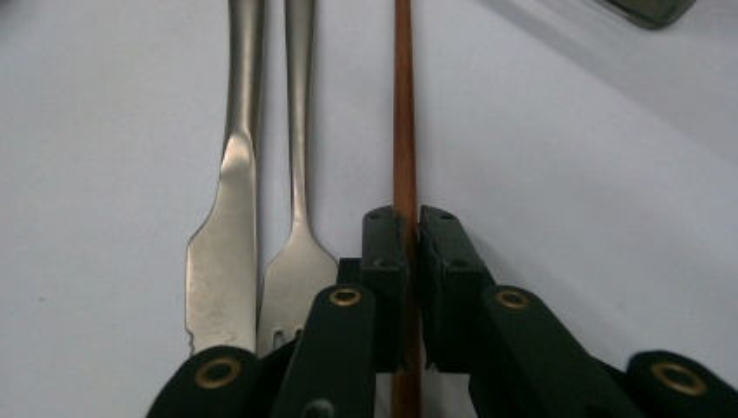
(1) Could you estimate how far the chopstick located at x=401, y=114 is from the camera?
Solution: about 4.9 inches
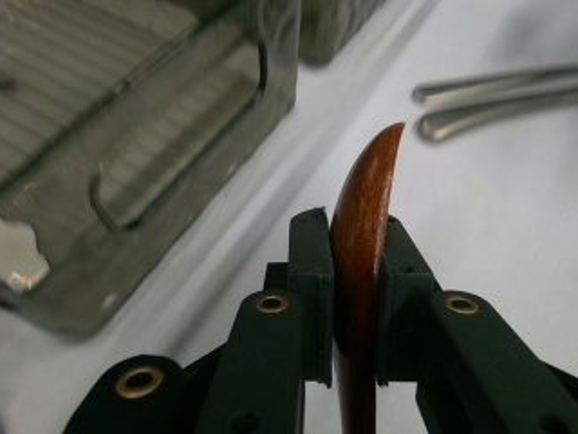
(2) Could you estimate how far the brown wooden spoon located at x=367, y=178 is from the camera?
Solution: about 3.3 inches
